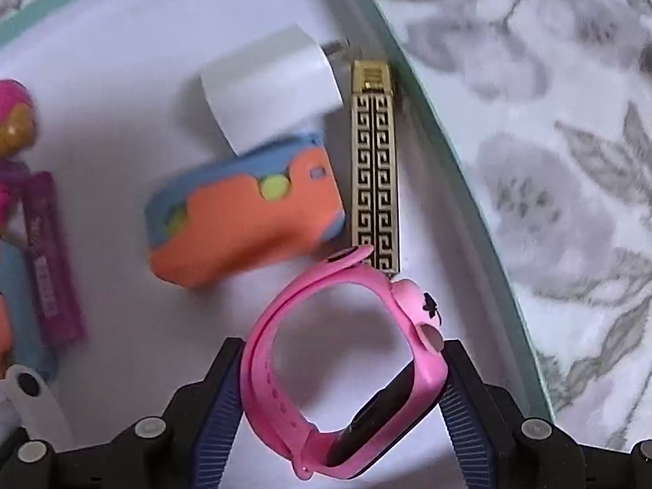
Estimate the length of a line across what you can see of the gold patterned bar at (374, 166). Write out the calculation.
Actual size ≈ 1.6 cm
Opposite edges: (350, 167), (397, 166)
Size in the image = √((397 - 350)² + (167 - 166)²) = 47 px
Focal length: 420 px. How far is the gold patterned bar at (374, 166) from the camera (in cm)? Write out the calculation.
Depth = focal length × actual size / size in the image = 420 × 1.6 / 47 = 14.3 cm
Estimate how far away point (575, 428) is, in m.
0.14
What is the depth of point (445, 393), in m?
0.10
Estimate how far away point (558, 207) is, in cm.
15.4
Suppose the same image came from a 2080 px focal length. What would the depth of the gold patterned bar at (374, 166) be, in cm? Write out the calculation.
Depth = focal length × actual size / size in the image = 2080 × 1.6 / 47 = 70.8 cm
